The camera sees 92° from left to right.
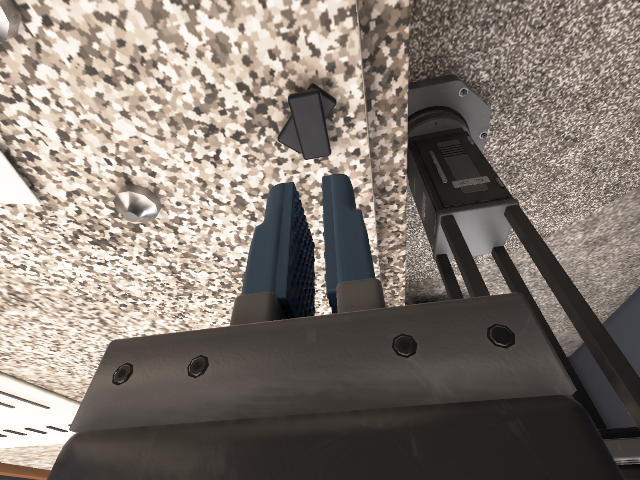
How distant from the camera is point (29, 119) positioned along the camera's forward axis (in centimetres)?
18.3

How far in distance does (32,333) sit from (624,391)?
76.4 centimetres

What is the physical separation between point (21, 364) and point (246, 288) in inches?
22.17

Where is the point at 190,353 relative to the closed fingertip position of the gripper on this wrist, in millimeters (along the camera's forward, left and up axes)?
(-63, 28, -36)

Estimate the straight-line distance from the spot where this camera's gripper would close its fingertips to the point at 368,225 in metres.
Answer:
0.129

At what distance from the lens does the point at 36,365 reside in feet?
1.461

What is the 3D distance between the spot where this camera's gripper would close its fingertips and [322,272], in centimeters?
17.3

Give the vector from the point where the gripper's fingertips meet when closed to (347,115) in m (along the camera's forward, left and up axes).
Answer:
(0.054, -0.017, 0.063)

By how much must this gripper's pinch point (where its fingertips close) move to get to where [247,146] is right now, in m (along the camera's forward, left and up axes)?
(0.068, 0.045, 0.049)

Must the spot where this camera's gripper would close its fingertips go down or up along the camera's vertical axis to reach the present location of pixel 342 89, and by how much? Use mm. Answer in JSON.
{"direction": "up", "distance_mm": 74}

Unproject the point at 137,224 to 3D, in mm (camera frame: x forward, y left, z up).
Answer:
(246, 145, 12)

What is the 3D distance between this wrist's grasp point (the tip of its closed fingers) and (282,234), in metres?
0.035

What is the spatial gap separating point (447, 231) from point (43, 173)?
637mm

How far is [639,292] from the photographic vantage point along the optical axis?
1.758 meters

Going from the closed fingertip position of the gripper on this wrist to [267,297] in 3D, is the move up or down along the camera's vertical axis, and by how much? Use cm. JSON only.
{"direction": "down", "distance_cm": 2.6}

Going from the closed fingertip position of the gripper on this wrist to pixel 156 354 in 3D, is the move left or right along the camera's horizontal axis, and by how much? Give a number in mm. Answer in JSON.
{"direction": "left", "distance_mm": 36}

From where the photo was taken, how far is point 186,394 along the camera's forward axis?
6.2 centimetres

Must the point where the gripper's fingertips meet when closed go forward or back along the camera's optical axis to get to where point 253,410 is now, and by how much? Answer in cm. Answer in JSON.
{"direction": "back", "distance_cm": 7.3}

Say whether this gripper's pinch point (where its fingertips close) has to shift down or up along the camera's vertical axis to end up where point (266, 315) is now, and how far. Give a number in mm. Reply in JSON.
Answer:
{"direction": "down", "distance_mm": 30}

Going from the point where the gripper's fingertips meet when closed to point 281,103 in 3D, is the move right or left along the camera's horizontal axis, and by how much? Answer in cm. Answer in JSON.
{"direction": "left", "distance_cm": 2.1}
